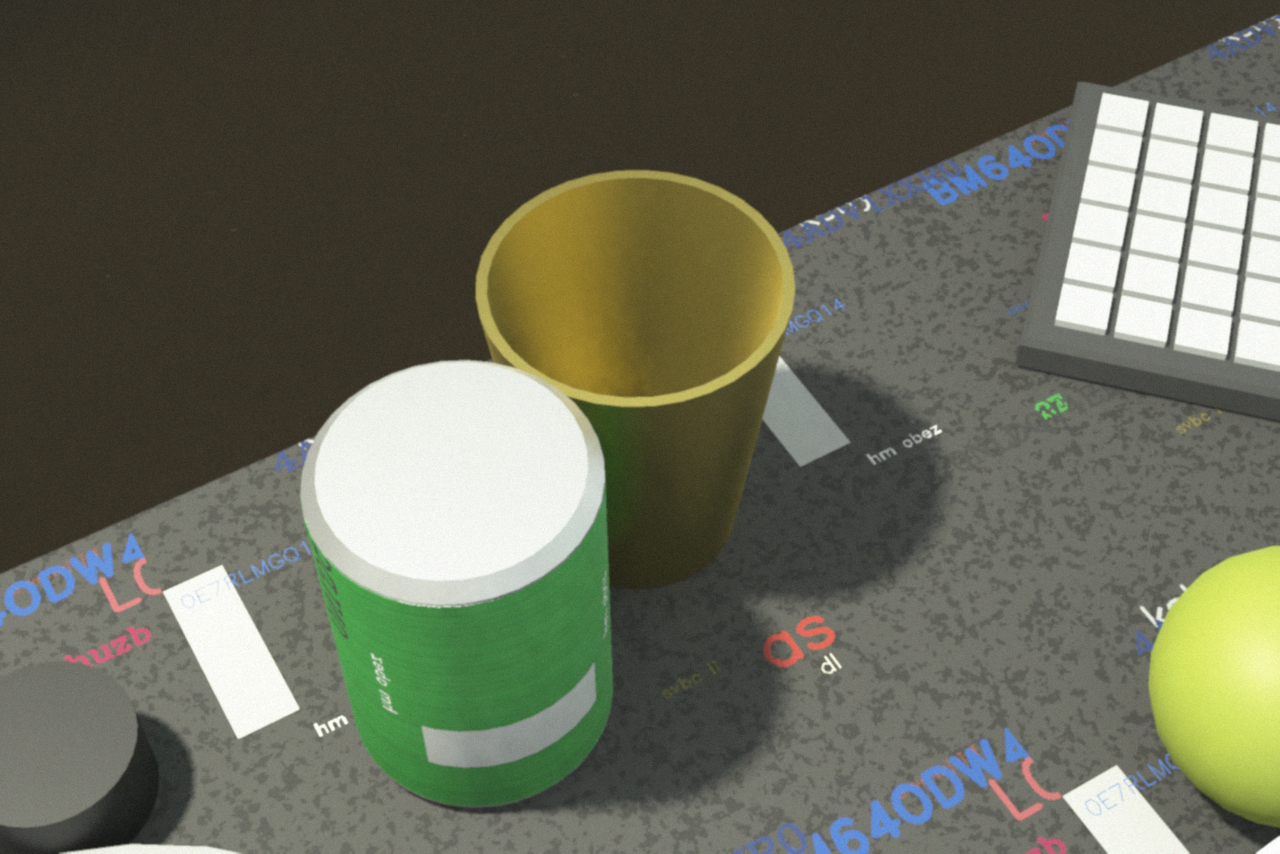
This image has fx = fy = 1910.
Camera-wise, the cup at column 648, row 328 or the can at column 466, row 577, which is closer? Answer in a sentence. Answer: The can is nearer the lens.
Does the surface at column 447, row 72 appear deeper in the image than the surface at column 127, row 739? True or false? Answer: true
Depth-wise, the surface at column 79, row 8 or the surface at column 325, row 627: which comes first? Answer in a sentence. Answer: That's the surface at column 325, row 627.
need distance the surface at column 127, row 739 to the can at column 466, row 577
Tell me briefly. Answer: Straight line: 12.6 cm.
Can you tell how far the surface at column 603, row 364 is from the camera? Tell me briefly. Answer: Somewhere near 58.1 cm.
